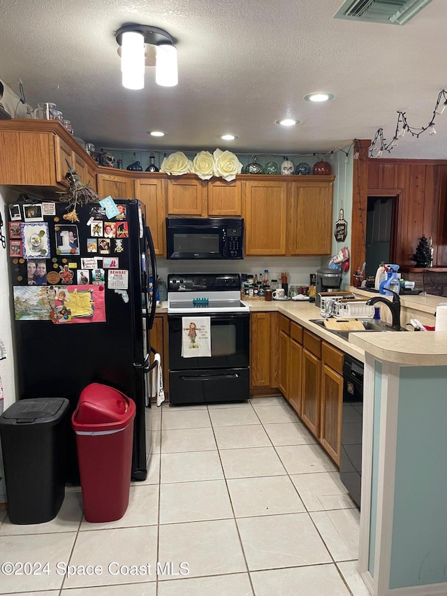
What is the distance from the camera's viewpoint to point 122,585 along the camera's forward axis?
1729mm

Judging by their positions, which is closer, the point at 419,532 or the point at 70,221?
the point at 419,532

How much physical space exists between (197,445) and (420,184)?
419 cm

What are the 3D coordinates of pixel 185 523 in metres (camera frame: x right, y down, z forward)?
(-0.20, 1.18, 2.13)

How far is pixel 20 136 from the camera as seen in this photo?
83.3 inches

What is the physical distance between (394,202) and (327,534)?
4236 mm

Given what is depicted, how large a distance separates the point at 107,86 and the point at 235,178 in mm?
1693

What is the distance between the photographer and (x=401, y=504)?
1.59m

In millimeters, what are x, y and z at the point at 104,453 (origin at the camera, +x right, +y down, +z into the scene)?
(-611, 796, 2084)

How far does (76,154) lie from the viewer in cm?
274

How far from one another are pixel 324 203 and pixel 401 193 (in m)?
1.59

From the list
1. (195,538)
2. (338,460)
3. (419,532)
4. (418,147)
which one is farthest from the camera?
(418,147)

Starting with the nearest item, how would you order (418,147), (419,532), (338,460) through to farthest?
(419,532) → (338,460) → (418,147)

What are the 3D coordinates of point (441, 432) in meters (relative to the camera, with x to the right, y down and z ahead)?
(0.85, 0.52, 1.58)

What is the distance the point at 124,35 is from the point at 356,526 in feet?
8.63

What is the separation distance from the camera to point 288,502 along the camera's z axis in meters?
2.31

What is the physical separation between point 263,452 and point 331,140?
2.71 m

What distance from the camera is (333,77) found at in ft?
7.58

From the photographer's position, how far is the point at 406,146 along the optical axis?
4.05 meters

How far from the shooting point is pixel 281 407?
3.68m

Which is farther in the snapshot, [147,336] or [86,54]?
[147,336]

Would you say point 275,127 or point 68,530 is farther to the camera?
point 275,127

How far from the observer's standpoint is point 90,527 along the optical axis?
6.91ft
